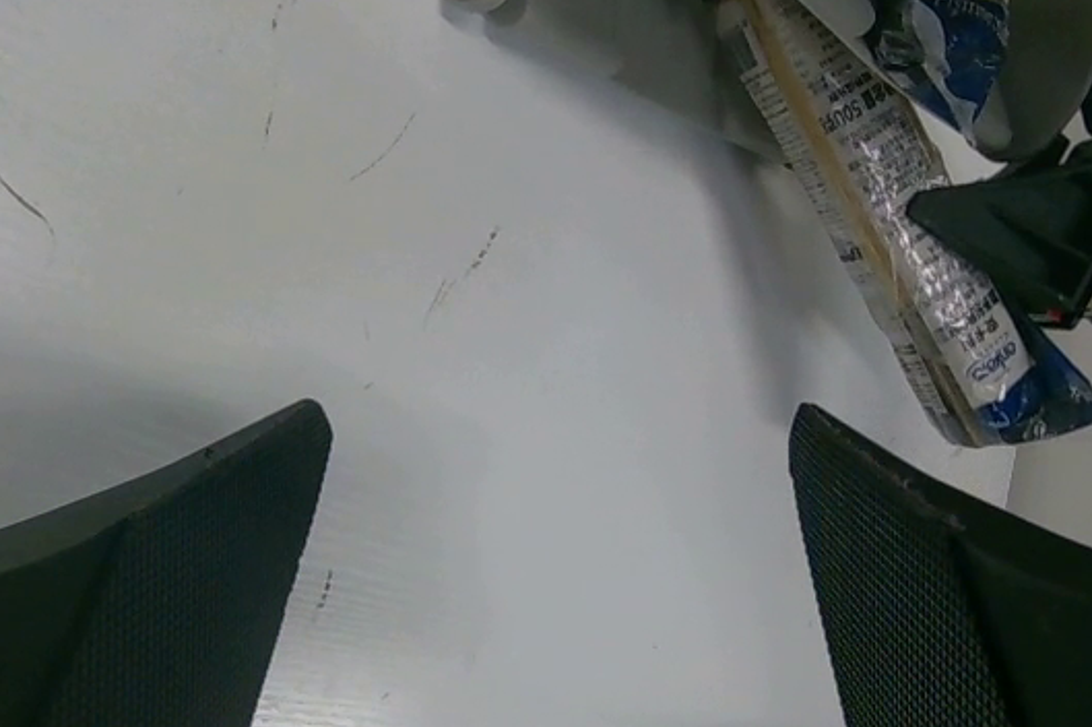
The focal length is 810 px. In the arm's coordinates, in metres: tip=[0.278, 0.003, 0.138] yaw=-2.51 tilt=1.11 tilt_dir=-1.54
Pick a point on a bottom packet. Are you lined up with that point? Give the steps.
Bottom packet: at (855, 131)
Going straight down, the gripper lands at: (235, 363)
Gap right in the image ≈ 0.229 m
Gap up in the image ≈ 0.089 m
Image right, in the arm's axes = (cos(yaw), sin(yaw)) = (cos(-2.51), sin(-2.51)) = (-0.807, -0.590)
Image up, in the arm's axes = (-sin(yaw), cos(yaw)) = (0.590, -0.807)
Move = gap right × image right + gap up × image up = 0.229 × (-0.807, -0.590) + 0.089 × (0.590, -0.807) = (-0.132, -0.207) m
Goal = tip + move = (0.278, 0.003) + (-0.132, -0.207) = (0.146, -0.204) m
Distance to move = √((-0.132)² + (-0.207)²) = 0.246 m
Lined up (within 0.02 m)? 0.246 ≥ 0.02, so no
